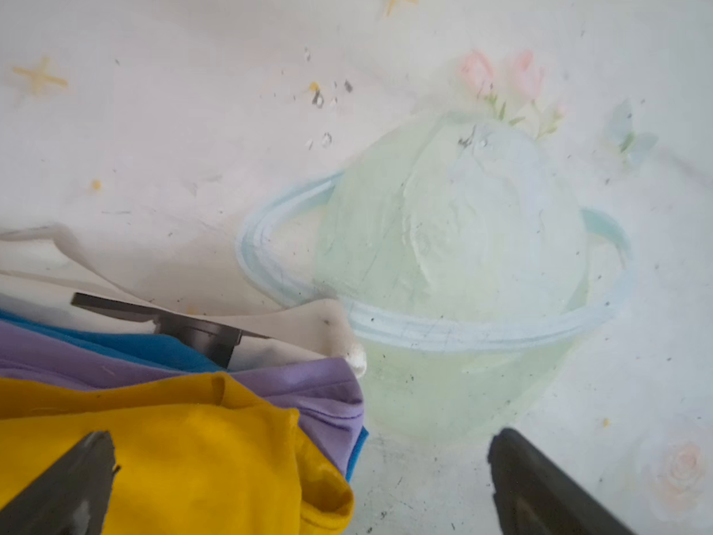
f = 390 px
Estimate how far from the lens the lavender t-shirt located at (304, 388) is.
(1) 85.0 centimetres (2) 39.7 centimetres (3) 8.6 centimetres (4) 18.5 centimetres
4
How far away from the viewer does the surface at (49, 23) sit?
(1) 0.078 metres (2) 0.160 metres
2
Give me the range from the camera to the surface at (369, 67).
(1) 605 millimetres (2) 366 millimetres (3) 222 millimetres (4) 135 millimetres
3
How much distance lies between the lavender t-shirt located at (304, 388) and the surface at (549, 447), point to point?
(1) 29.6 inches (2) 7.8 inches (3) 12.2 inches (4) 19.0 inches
2
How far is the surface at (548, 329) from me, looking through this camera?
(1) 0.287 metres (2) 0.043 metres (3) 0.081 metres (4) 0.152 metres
1
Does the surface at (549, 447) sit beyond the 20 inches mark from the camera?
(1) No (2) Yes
1
